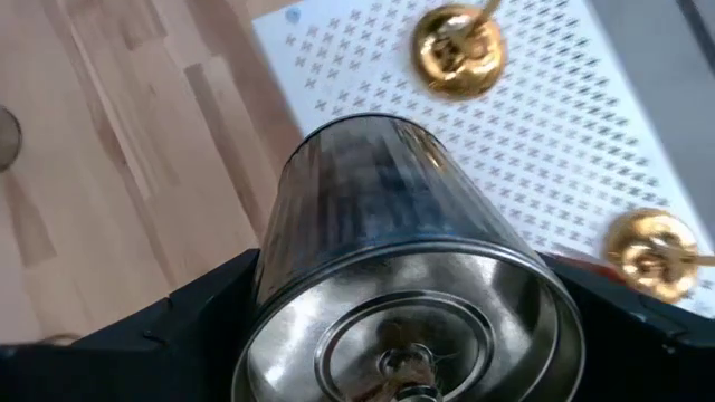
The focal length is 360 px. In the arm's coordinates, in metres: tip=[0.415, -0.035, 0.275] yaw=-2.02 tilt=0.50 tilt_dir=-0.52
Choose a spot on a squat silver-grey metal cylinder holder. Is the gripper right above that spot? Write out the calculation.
Squat silver-grey metal cylinder holder: at (402, 279)
Where the gripper would land: (399, 263)
Gap right in the image ~ -0.004 m
Gap up in the image ~ -0.002 m
Image right, in the arm's axes = (cos(yaw), sin(yaw)) = (cos(-2.02), sin(-2.02)) = (-0.434, -0.901)
Image up, in the arm's axes = (-sin(yaw), cos(yaw)) = (0.901, -0.434)
Move = gap right * image right + gap up * image up = -0.004 * (-0.434, -0.901) + (-0.002) * (0.901, -0.434) = (0.000, 0.004) m
New position = tip + move = (0.415, -0.035) + (0.000, 0.004) = (0.415, -0.031) m
Distance to move = sqrt(0.000**2 + 0.004**2) = 0.004 m
Lined up (within 0.02 m)? 0.004 < 0.02, so yes
